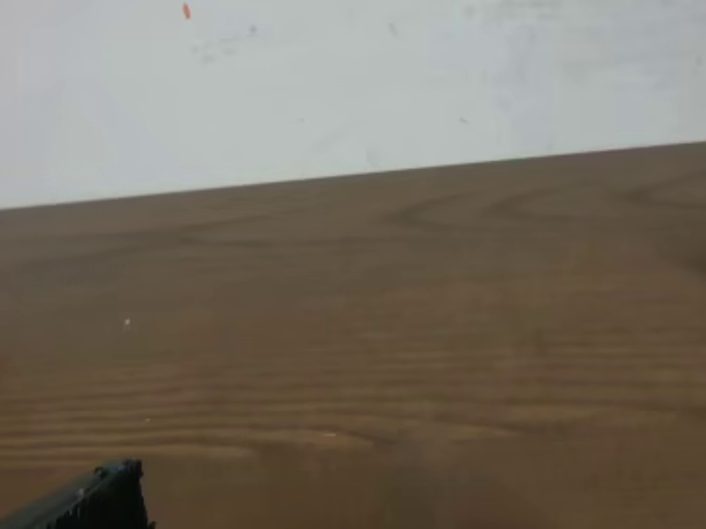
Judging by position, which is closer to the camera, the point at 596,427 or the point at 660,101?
the point at 596,427

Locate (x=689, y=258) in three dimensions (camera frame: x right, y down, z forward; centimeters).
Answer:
(23.4, -0.4, 41.2)

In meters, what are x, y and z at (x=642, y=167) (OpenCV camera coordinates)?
(0.263, -0.088, 0.543)

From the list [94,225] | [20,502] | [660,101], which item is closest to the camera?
[20,502]

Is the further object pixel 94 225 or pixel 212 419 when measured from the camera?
pixel 94 225

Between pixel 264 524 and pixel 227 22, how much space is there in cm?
43.5

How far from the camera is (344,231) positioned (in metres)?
0.53

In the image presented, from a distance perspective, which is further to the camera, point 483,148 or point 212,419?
point 483,148

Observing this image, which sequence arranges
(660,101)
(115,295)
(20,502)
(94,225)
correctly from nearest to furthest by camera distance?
(20,502) < (115,295) < (660,101) < (94,225)

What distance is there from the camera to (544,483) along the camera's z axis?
0.28 m

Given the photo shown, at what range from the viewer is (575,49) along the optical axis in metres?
0.54

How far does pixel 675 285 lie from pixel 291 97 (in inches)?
14.90

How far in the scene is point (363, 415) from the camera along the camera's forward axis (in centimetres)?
34.3

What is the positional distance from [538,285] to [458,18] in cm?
26.4

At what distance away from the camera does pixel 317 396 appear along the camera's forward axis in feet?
1.19

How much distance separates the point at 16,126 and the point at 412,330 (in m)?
0.47

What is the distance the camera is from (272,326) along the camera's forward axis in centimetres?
43.0

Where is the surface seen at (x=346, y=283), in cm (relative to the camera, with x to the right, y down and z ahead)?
(-0.3, 1.4, 46.0)

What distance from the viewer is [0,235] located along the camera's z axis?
2.088 ft

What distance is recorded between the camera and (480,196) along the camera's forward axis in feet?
1.79

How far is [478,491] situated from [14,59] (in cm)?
56.6

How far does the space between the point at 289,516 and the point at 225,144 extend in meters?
0.42

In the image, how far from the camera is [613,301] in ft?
1.27
